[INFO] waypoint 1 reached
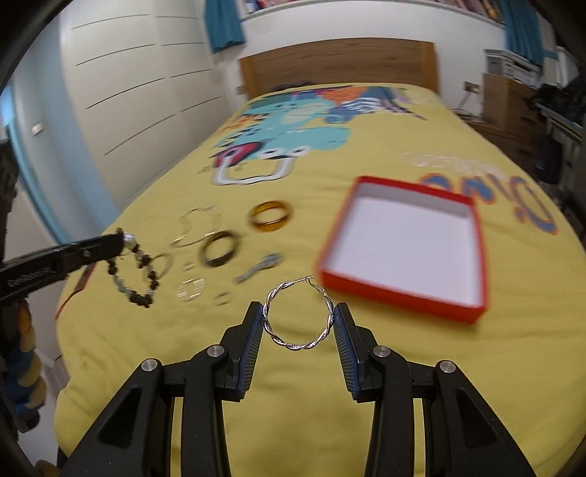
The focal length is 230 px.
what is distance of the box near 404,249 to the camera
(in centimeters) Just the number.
28.6
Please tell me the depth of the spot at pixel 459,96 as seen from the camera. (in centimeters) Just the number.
113.7
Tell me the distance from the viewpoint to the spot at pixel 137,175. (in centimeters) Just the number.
98.5
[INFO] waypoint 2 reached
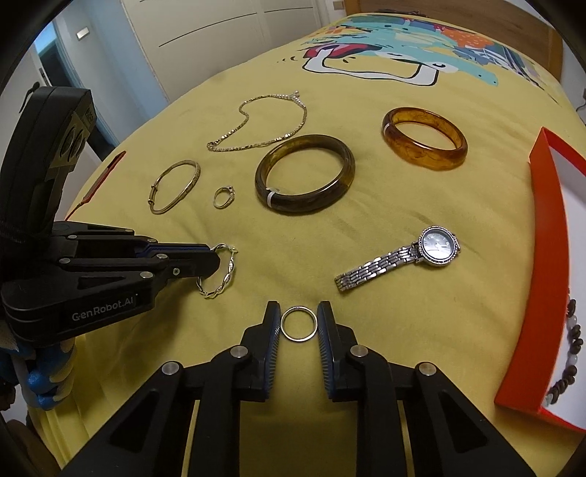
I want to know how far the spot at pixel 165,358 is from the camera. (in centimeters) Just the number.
11.5
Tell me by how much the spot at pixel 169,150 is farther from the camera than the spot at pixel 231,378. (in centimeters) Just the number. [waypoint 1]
113.3
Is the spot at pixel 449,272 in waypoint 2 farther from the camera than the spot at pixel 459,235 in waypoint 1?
No
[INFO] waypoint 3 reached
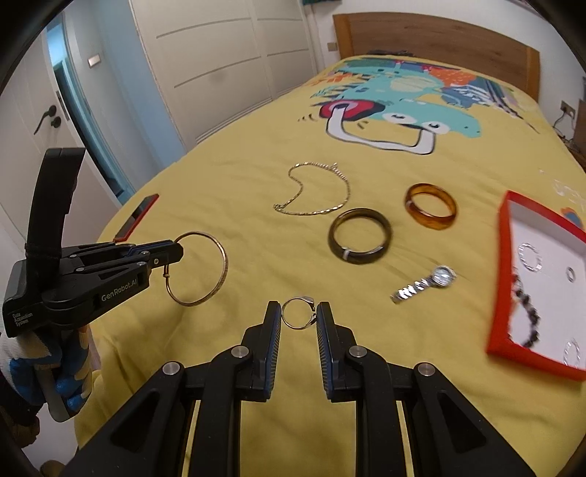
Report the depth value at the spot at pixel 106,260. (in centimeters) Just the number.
15.4
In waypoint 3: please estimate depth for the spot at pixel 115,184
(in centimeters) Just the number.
150.9
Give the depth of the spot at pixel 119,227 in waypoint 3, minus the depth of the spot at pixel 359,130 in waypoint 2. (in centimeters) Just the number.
28.8
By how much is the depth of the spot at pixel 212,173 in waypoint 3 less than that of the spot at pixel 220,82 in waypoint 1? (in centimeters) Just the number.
109.8
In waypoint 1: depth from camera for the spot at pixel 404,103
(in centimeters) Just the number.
93.7
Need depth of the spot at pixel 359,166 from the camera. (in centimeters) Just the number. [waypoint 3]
33.3
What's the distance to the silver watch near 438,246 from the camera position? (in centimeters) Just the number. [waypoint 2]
10.7
